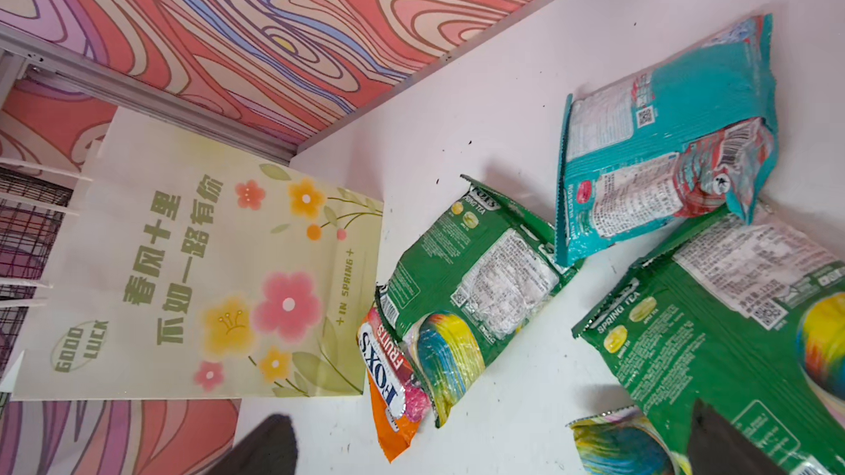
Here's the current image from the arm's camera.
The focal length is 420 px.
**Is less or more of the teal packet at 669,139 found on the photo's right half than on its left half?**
More.

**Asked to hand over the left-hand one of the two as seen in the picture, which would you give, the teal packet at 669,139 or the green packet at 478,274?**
The green packet.

